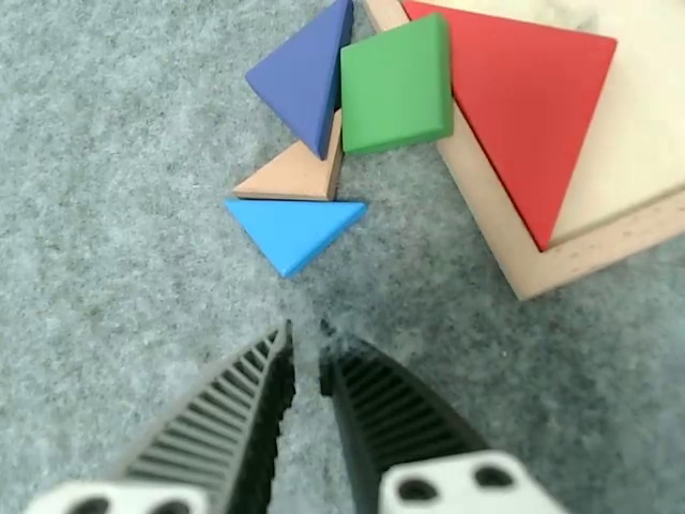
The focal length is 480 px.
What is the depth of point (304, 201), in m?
0.16
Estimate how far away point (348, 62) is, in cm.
16.1
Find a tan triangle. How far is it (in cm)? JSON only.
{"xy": [298, 177], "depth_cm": 16.1}
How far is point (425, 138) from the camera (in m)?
0.15
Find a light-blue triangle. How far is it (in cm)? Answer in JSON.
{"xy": [291, 227], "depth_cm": 15.7}
